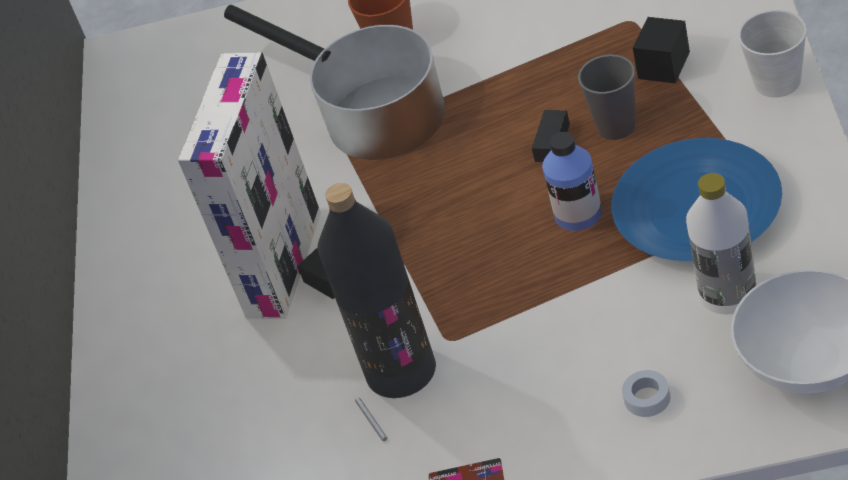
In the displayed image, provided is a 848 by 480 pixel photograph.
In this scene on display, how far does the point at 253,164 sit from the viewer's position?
7.546 feet

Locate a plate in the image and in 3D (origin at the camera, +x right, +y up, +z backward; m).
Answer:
(674, 189), at (0.318, 0.064, -2.413)

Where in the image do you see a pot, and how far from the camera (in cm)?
(367,82), 268.1 cm

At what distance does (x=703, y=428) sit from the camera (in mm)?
2155

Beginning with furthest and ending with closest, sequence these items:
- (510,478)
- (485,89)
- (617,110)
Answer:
(485,89)
(617,110)
(510,478)

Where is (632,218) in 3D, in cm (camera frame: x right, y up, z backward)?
(26.1, 2.7, -238.3)

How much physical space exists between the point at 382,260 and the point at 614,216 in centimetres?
38.6

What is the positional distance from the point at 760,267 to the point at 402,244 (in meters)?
0.462

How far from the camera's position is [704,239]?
217.4 centimetres

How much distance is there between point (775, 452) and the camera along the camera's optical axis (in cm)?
211.2

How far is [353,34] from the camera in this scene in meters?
2.622

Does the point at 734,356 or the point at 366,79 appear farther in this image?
the point at 366,79

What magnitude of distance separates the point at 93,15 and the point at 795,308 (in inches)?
99.19

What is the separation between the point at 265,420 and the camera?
230.2cm

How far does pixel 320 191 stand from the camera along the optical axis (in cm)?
255.7

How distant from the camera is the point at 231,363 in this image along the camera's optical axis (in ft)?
7.802

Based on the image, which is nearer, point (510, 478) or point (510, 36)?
point (510, 478)

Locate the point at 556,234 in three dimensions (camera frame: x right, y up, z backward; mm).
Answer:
(168, 7, -2409)

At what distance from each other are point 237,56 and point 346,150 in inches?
11.98
